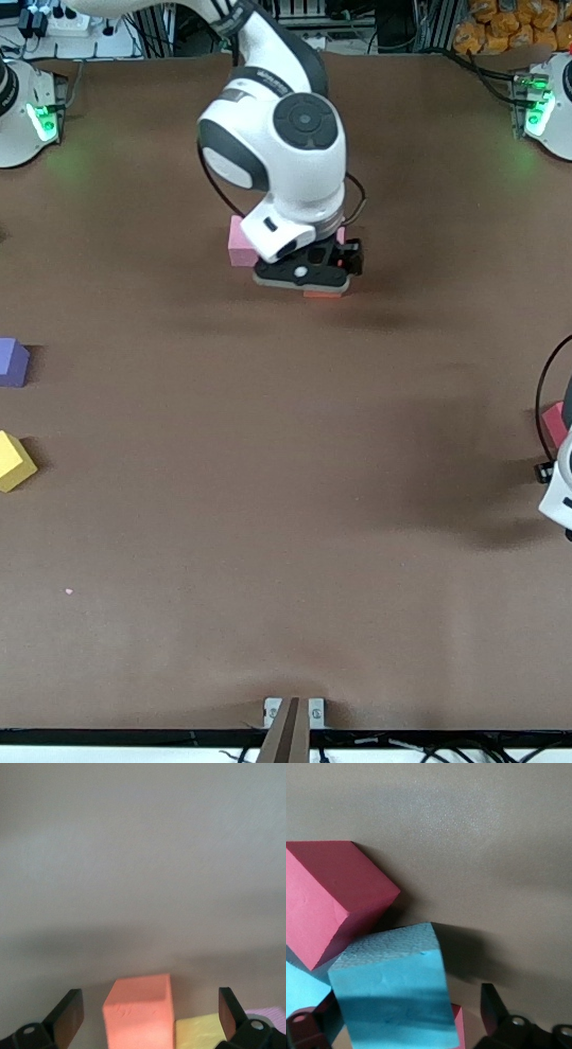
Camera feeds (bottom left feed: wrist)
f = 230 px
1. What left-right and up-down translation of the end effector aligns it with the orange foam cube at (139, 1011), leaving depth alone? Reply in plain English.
The planar move that aligns the end effector with the orange foam cube at (139, 1011) is 1.5 cm left and 4.1 cm down.
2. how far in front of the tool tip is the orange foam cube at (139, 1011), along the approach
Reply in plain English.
Depth-wise, along the approach, the orange foam cube at (139, 1011) lies in front of the fingers by 4.3 cm.
